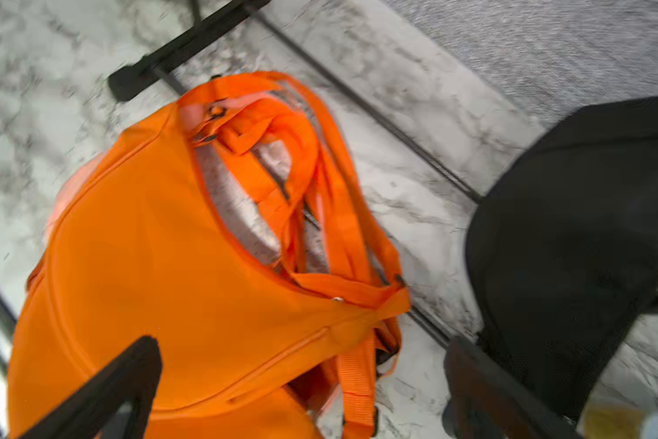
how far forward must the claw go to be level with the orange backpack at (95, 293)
127 mm.
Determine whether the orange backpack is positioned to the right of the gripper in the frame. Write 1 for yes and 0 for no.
0
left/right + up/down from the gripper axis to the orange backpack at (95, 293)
Left by 182 mm; down by 102 mm.
